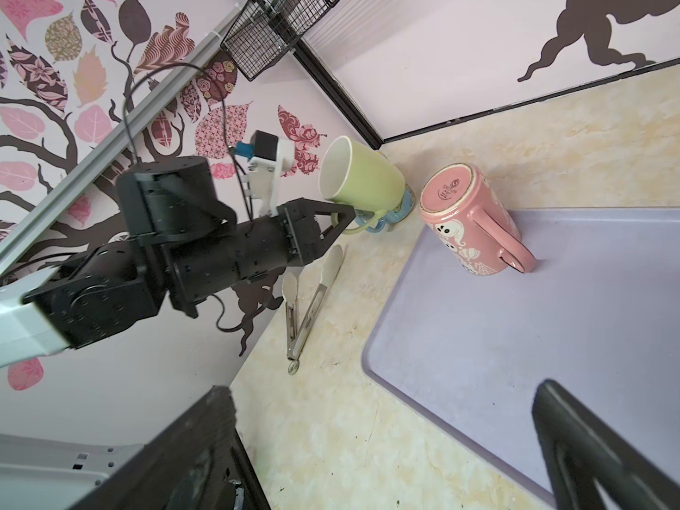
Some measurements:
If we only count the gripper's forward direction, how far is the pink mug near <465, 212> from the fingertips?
10.0 in
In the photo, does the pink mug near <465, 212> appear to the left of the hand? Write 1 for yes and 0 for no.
0
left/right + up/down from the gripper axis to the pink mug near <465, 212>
right: 3.5 in, down: 2.2 in
